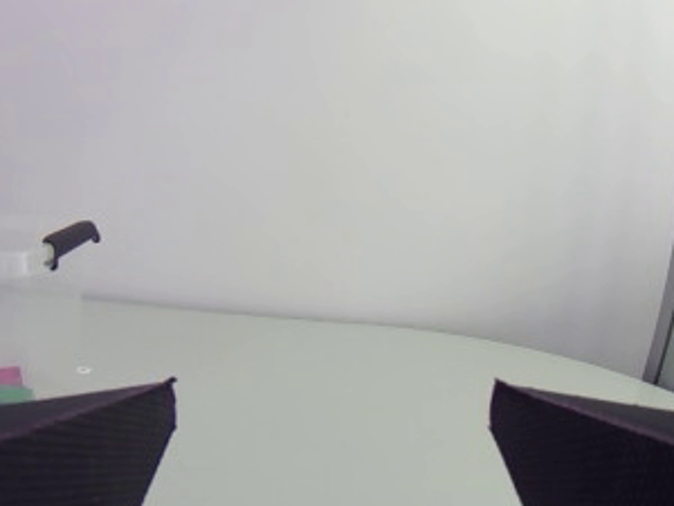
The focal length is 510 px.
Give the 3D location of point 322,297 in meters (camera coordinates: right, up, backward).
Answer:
(-0.023, -0.072, -0.816)

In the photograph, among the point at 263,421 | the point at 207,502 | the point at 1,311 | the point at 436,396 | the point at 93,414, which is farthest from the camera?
the point at 436,396

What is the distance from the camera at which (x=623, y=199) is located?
2.674 feet

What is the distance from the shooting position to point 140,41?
0.716 metres

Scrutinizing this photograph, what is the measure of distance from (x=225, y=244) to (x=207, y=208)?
63 mm

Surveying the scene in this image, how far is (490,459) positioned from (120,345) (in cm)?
46.3

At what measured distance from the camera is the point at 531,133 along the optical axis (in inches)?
30.85

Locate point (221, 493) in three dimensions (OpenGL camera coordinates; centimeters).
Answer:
(-8.9, -18.4, -35.5)

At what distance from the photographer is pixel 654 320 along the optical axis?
86.6 cm

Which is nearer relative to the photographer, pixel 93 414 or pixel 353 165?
pixel 93 414

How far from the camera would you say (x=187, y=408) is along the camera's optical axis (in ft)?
1.573

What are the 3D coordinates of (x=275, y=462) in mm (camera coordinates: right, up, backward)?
(-53, -178, -408)

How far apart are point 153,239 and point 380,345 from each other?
39.1 cm

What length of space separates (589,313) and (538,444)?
886mm

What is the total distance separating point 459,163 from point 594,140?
0.840 feet

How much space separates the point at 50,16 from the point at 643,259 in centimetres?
114.0

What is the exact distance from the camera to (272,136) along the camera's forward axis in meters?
0.761

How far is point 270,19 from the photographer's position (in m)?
0.724

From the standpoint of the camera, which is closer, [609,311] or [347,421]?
[347,421]

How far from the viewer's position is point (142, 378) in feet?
1.734

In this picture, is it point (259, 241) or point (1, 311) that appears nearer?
point (1, 311)

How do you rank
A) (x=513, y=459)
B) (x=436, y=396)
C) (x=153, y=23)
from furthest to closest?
(x=153, y=23) → (x=436, y=396) → (x=513, y=459)

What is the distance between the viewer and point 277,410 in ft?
1.639
